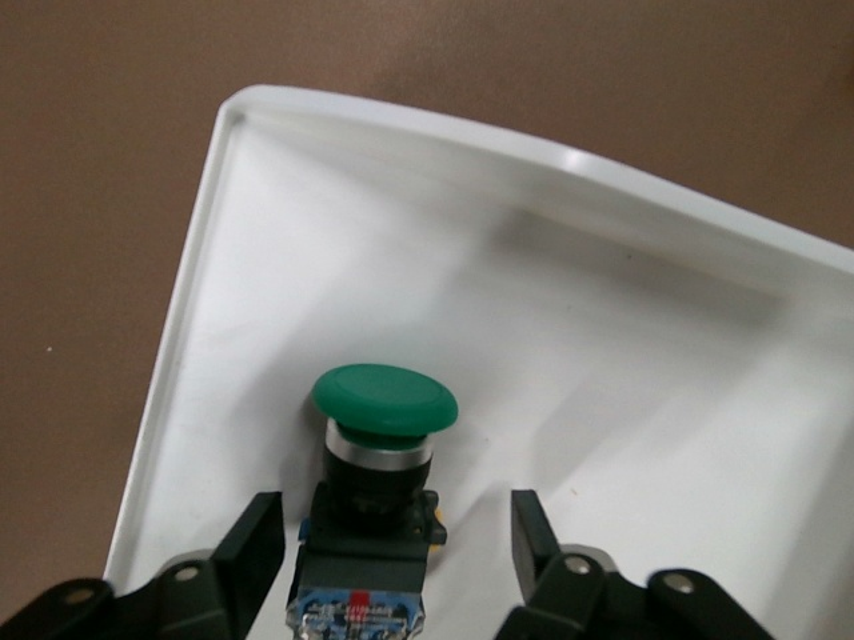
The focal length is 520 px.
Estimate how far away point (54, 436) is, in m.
0.223
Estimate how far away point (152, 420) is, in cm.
17.1
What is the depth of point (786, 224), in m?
0.253
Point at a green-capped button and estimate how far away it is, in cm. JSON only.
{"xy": [371, 399], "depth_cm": 14.5}
